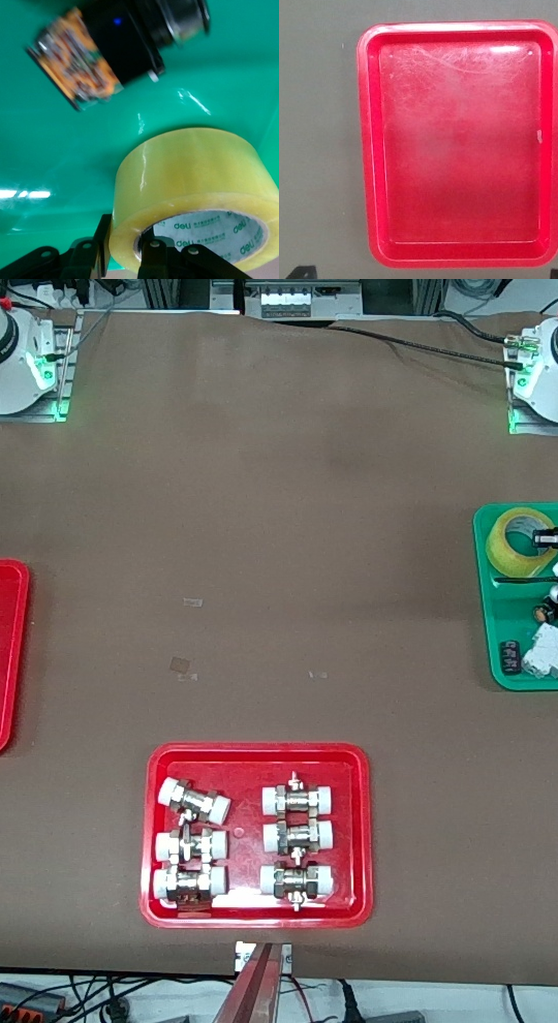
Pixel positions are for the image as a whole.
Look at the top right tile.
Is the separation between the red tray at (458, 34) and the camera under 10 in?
No
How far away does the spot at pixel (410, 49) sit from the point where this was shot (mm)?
536 mm
